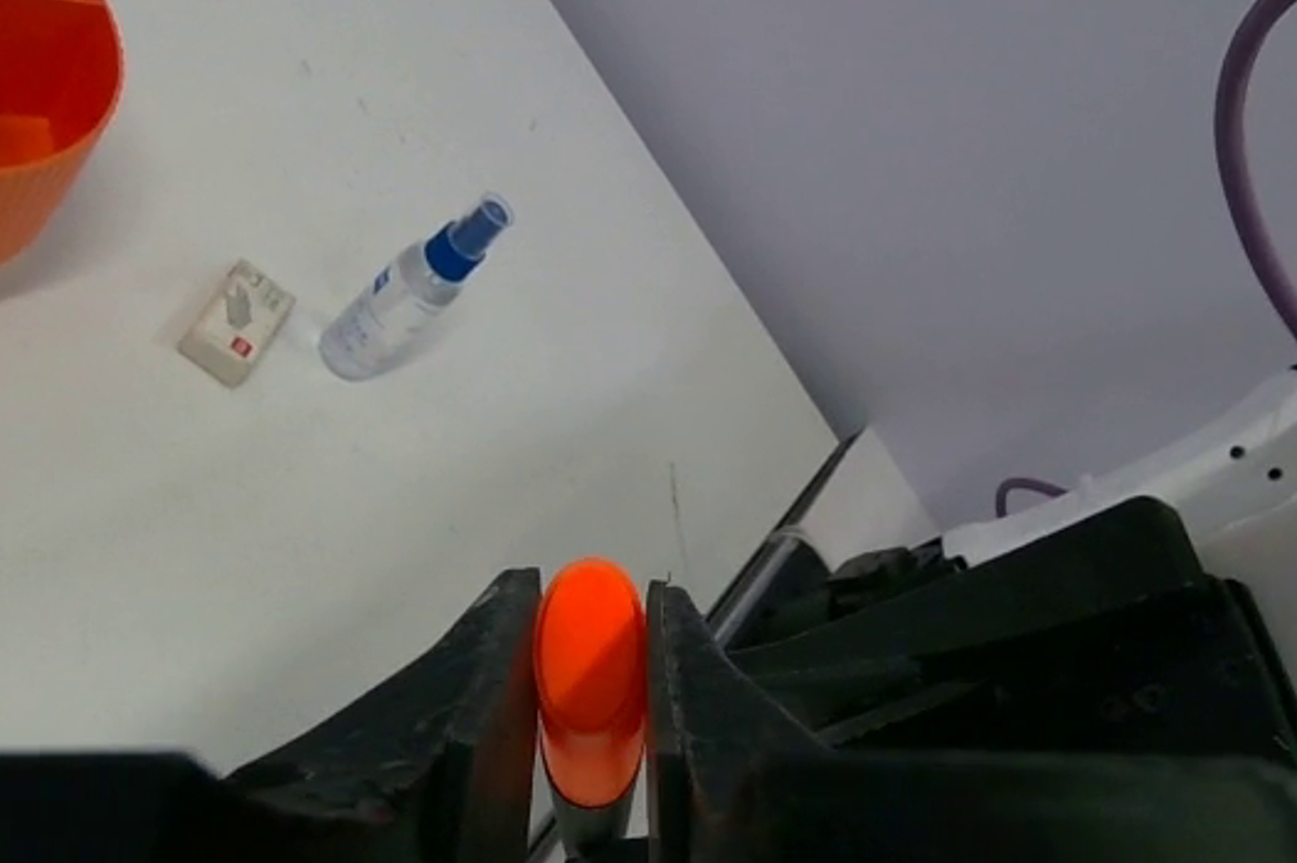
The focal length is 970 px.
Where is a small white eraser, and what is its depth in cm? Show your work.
Position in the image: (240, 324)
Endpoints: (209, 304), (267, 346)
Span in pixels = √((267 - 209)² + (346 - 304)²) = 72 px
Real span ≈ 3.0 cm
Depth = focal length × real span / span in pixels = 970 × 3.0 / 72 = 40.4 cm
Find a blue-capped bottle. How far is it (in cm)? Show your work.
Position in the image: (415, 287)
Endpoints: (393, 262), (443, 310)
Span in pixels = √((443 - 393)² + (310 - 262)²) = 69 px
Real span ≈ 3.0 cm
Depth = focal length × real span / span in pixels = 970 × 3.0 / 69 = 42.2 cm
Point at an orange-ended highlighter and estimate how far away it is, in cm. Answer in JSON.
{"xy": [590, 642], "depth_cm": 12.9}
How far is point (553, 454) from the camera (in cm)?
56.7
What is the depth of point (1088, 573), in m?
0.182
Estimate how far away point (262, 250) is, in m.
0.476
